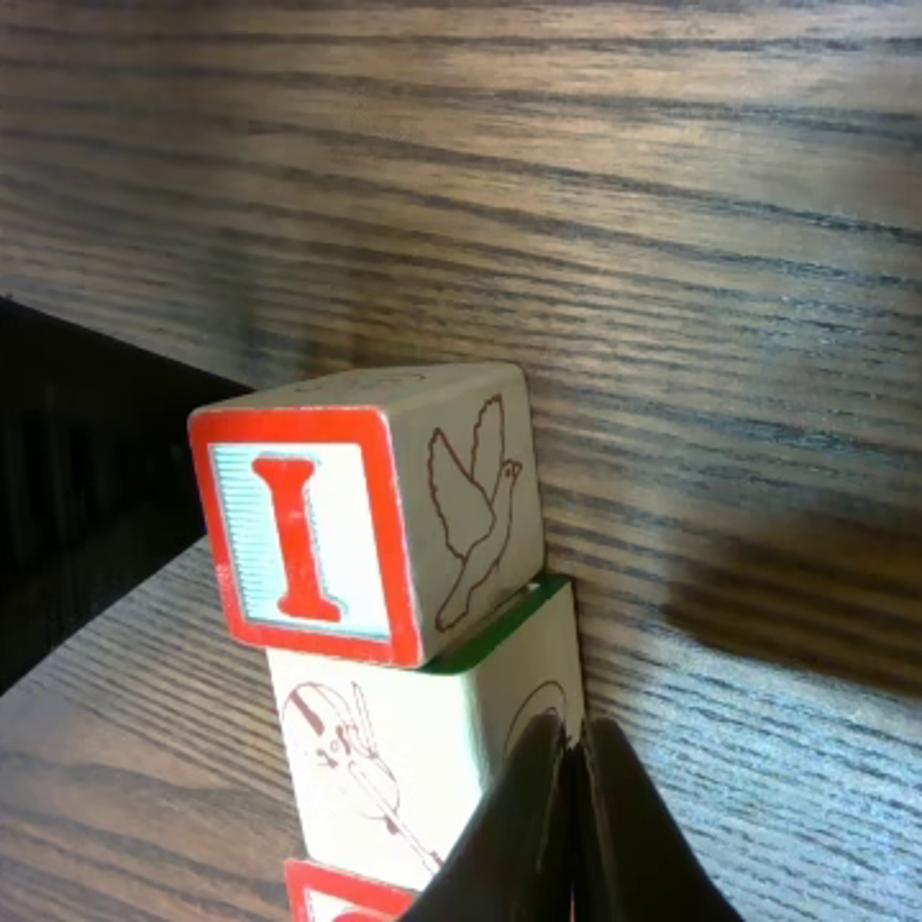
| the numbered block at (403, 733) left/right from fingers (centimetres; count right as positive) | -1.9 |
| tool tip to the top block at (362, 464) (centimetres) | 4.1 |
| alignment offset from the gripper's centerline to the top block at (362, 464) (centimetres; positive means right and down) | (-2.2, -3.4) |
